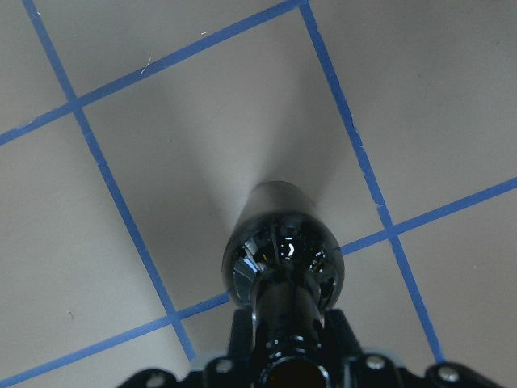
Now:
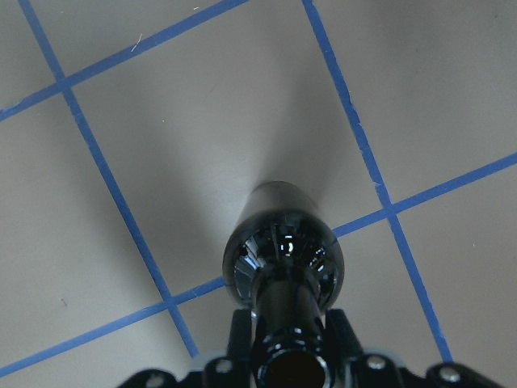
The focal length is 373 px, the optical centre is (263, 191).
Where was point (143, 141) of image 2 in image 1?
[150, 160]
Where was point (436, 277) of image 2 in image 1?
[437, 297]
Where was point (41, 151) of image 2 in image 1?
[52, 168]
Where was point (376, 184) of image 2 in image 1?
[378, 205]
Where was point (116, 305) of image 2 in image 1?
[122, 319]
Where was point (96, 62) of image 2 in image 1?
[107, 84]
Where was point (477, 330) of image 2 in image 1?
[476, 350]
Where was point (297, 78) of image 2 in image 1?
[301, 101]
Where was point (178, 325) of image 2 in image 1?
[182, 339]
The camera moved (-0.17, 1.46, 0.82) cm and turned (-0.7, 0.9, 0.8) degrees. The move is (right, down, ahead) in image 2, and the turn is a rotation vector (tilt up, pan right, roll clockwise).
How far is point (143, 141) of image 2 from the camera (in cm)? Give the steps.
Match in image 1: (150, 160)
Lens distortion: small
With the camera's turn undone = (150, 160) rotated by (0.7, -0.9, -0.8) degrees = (143, 157)
Disparity in y = 157 − 141 = 16 px
Pixels from centre = 157 − 191 = -34 px
Depth = (focal length × move down − pixels from centre × move ahead) ÷ disparity = (373 × 1.46 − (-34) × 0.82) ÷ 16 = (544.58 − (-27.88)) ÷ 16 = 572.46 ÷ 16 = 35.8 cm
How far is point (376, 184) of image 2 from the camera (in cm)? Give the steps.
Match in image 1: (378, 205)
Lens distortion: small
With the camera's turn undone = (378, 205) rotated by (0.7, -0.9, -0.8) degrees = (372, 199)
Disparity in y = 199 − 184 = 15 px
Pixels from centre = 199 − 191 = 8 px
Depth = (focal length × move down − pixels from centre × move ahead) ÷ disparity = (373 × 1.46 − 8 × 0.82) ÷ 15 = (544.58 − 6.56) ÷ 15 = 538.02 ÷ 15 = 35.9 cm
